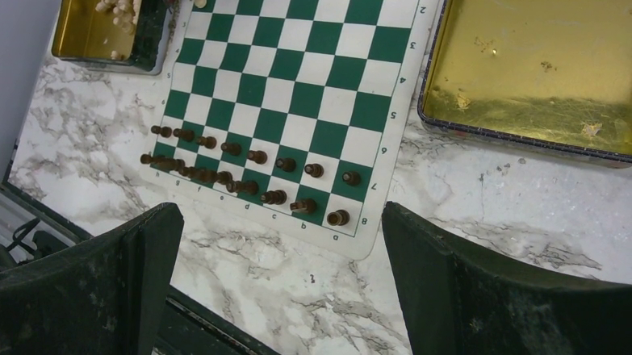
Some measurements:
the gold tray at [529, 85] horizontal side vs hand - Right
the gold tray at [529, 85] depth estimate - 0.307 m
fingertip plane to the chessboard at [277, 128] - 0.213 m
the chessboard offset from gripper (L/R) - 0.012 m to the left
